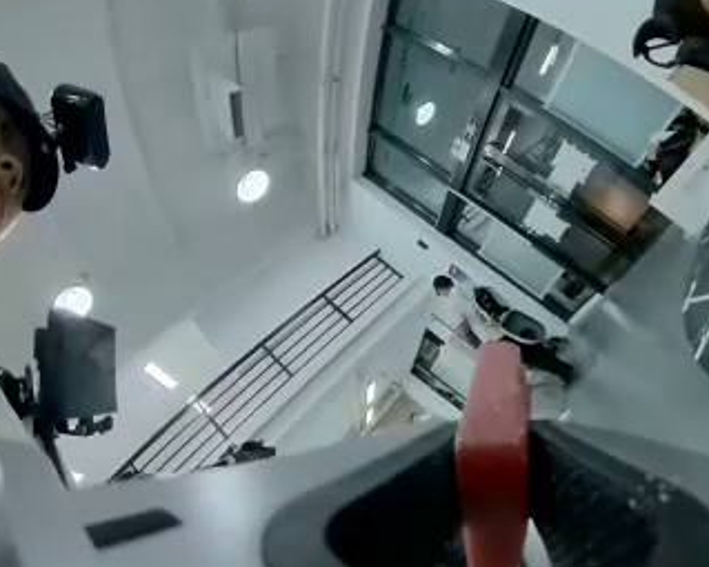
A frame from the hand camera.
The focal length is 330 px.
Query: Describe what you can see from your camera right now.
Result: You are looking at a tilted view of a bright indoor space with white walls, round ceiling lights, a dark railing and a glass-walled room. A person with dark hair is seated in the background, and part of someone wearing a dark cap shows at the left edge. A red piece sits between dark parts in the foreground at the bottom.
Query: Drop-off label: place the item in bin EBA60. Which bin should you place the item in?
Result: Bin EBA60
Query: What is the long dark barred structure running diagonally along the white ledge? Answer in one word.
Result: Railing
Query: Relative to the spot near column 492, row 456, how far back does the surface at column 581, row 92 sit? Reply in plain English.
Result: How much farther the surface at column 581, row 92 is than the spot near column 492, row 456 from the camera: 8.1 feet.
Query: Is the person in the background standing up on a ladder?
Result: No, the person in the background is sitting down.
